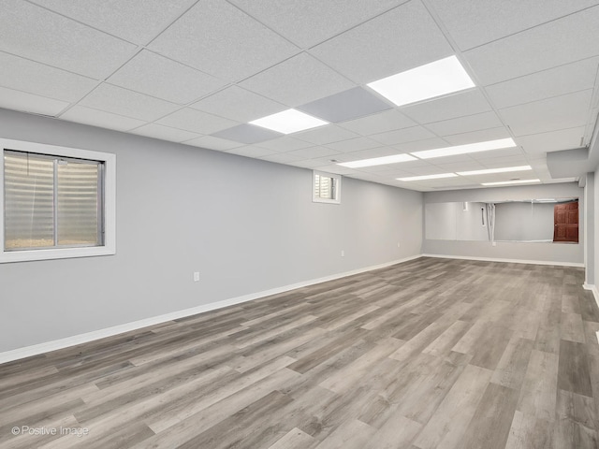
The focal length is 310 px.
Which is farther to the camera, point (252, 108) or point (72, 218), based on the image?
point (72, 218)

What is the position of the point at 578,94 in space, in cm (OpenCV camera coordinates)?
(226, -106, 247)

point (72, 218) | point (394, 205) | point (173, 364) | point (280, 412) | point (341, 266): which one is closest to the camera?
point (280, 412)

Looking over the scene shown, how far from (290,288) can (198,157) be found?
2.90m

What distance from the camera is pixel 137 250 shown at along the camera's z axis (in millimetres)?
3805

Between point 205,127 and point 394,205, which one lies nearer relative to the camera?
point 205,127

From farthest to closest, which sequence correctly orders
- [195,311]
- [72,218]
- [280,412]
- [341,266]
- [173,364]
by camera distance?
[341,266]
[195,311]
[72,218]
[173,364]
[280,412]

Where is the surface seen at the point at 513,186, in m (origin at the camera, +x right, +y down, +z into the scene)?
(6.44, -1.14, 9.20)

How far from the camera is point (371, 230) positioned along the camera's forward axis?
8109 mm

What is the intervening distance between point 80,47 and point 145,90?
24.1 inches

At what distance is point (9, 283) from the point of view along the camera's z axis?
2938 millimetres

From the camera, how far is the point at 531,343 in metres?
3.34

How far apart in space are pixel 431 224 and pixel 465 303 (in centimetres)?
650

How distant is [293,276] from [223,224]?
1.89 metres

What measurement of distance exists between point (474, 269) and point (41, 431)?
29.1ft

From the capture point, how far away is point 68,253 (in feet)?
10.7

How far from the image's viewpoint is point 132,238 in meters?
3.76

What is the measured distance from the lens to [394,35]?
1731 millimetres

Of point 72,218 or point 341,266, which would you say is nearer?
point 72,218

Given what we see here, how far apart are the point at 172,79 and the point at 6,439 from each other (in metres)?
2.59

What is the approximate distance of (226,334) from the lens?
11.8ft

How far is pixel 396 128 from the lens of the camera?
11.4 feet

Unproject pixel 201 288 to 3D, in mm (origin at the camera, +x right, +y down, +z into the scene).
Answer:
(-1434, 940, 4477)
